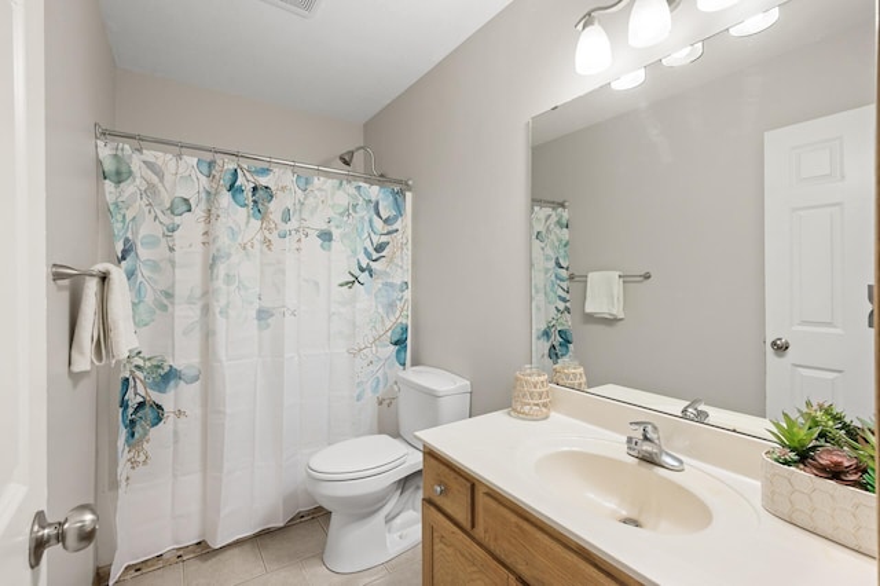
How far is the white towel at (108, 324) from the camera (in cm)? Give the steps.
Endpoints: (103, 262), (102, 365)
Real size ~ 31.3 cm
Size in the image = sqrt((103 - 102)**2 + (365 - 262)**2) = 103 px
Focal length ~ 400 px
Distance from the camera = focal length * real size / size in the image = 400 * 31.3 / 103 = 121.6 cm
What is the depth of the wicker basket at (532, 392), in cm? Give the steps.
Endpoints: (529, 365), (529, 420)
Real size ~ 19.3 cm
Size in the image = 420 - 365 = 55 px
Distance from the camera = focal length * real size / size in the image = 400 * 19.3 / 55 = 140.4 cm
